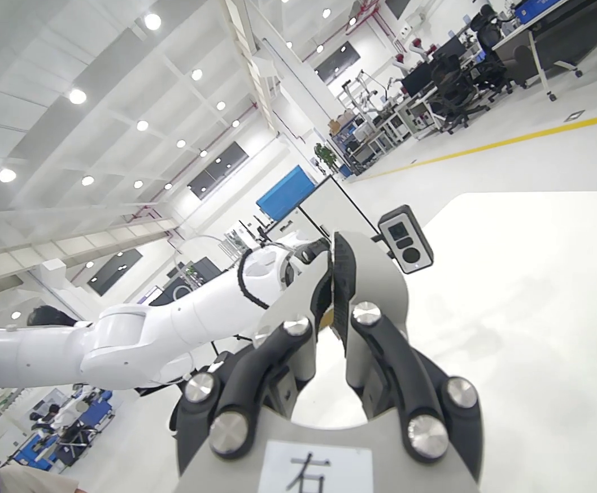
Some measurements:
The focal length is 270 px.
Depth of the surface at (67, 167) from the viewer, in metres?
about 3.726 m

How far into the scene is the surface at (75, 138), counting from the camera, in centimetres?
about 351.0 cm

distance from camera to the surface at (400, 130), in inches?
about 221.8 in

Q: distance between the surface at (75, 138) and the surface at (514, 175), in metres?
about 4.880 m

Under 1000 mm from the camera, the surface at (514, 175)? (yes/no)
no

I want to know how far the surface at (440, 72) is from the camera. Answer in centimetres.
about 388.5 cm

